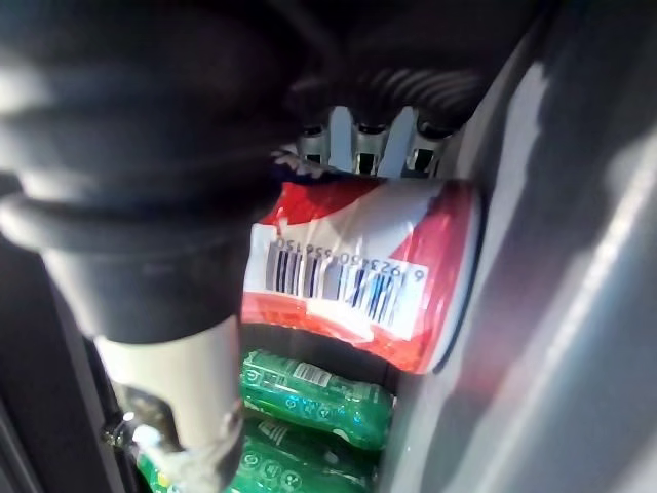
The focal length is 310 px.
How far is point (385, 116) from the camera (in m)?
0.082
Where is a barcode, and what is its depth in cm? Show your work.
Pixel: (306, 372)
Endpoints: (296, 368), (329, 380)
Span in the image = √((329 - 296)² + (380 - 368)²) = 35 px
Real span ≈ 3.3 cm
Depth = focal length × real span / span in the image = 310 × 3.3 / 35 = 29.2 cm
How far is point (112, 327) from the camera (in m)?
0.062
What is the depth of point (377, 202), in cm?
9.6
